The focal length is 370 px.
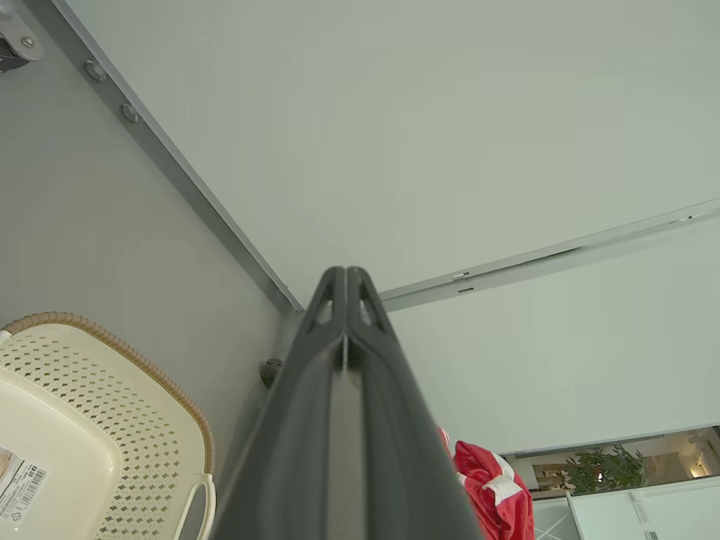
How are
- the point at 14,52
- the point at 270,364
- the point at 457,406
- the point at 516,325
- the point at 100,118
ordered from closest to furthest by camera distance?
the point at 14,52 < the point at 100,118 < the point at 270,364 < the point at 516,325 < the point at 457,406

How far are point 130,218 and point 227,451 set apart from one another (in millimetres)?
459

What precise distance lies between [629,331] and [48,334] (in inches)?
46.88

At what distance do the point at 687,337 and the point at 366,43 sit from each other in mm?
1089

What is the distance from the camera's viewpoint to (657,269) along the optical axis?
835mm

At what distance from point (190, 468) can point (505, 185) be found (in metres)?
0.683

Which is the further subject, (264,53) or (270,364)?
(270,364)

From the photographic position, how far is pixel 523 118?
616 millimetres

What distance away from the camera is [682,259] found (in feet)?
2.669

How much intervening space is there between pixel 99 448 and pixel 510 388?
1082 mm

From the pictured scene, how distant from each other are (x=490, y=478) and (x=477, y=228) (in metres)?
0.453

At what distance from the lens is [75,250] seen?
500mm

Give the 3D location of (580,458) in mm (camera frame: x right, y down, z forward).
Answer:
(2427, 2084, 4196)

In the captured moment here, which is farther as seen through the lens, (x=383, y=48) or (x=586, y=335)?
(x=586, y=335)

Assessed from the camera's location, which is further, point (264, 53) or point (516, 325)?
point (516, 325)

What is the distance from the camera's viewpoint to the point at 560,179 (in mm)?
693

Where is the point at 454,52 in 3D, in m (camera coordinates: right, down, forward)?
(0.142, -0.328, 0.548)

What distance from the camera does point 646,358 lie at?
1.053 m

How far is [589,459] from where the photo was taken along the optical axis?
416.8cm

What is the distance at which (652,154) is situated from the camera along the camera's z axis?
655 mm

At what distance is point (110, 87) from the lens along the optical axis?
631mm

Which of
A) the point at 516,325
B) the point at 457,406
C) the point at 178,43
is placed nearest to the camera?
the point at 178,43

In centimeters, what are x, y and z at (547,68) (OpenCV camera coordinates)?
(28.7, -30.8, 56.4)
